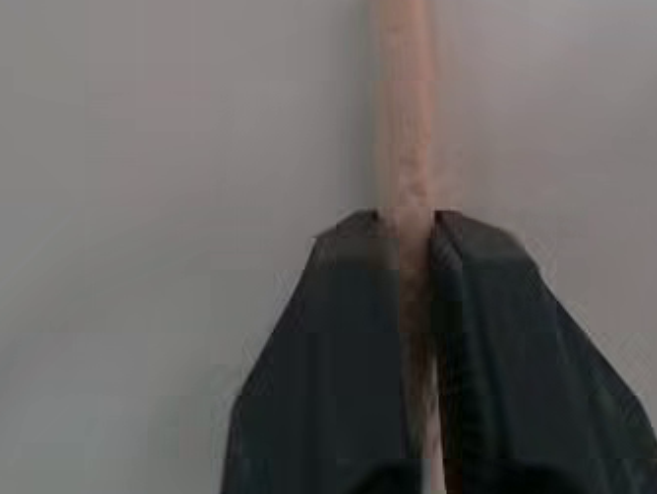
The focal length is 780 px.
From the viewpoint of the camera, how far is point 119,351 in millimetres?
112

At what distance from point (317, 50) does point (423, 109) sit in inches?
0.96

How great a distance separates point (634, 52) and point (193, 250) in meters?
0.070

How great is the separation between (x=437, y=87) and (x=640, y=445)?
61mm

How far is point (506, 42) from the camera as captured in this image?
4.35 inches

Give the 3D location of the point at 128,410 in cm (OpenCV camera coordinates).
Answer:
(-2.8, 2.3, 11.1)

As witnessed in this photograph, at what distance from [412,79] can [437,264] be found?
0.98 inches

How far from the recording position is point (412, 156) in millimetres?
93

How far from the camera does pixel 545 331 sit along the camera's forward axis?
0.227 ft

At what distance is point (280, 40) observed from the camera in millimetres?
111

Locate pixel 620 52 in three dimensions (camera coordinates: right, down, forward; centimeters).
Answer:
(4.2, -2.8, 11.0)

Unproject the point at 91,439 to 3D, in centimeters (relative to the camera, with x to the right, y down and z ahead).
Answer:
(-3.3, 2.7, 11.2)

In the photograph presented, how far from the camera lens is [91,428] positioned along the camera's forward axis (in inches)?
4.40

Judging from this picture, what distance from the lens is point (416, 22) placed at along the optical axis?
0.095 metres

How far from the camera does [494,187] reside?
11.0 cm

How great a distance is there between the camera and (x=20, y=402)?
0.113 m

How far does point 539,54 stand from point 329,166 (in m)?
0.035
